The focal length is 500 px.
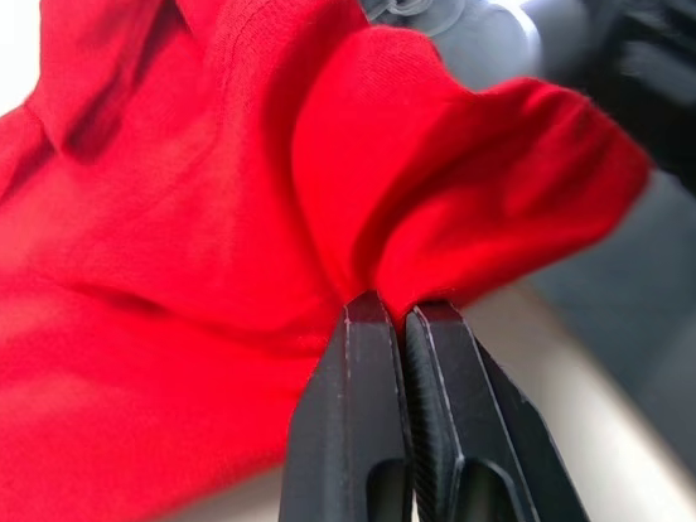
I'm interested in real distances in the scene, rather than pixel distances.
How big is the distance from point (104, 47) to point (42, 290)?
0.090 m

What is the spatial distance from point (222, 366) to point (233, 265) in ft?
0.077

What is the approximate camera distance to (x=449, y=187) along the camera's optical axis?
9.4 centimetres

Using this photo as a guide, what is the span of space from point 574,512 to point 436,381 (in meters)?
0.021

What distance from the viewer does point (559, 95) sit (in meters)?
0.097

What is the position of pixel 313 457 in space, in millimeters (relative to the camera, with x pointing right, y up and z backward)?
(-4, -24, -61)

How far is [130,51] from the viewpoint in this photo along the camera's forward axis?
6.92 inches

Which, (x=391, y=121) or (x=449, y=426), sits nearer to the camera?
(x=449, y=426)

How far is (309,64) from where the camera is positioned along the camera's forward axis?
10.5cm

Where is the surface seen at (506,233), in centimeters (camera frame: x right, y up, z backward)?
(3.0, 0.5, -9.5)

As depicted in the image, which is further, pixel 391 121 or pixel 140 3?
pixel 140 3

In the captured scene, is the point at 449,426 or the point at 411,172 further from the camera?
the point at 411,172

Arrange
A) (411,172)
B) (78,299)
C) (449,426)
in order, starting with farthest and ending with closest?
(78,299), (411,172), (449,426)

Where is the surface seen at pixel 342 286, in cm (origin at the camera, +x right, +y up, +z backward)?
(-0.1, -0.5, -9.8)

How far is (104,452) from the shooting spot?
0.112 meters

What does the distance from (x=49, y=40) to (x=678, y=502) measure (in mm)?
229

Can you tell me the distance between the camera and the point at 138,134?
16.9cm

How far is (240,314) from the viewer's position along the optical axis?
11.0cm

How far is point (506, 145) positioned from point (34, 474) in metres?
0.130

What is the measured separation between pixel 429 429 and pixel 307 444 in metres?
0.016

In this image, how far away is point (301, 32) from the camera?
10.4 cm

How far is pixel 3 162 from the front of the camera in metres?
0.193

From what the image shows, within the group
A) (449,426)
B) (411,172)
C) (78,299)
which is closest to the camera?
(449,426)
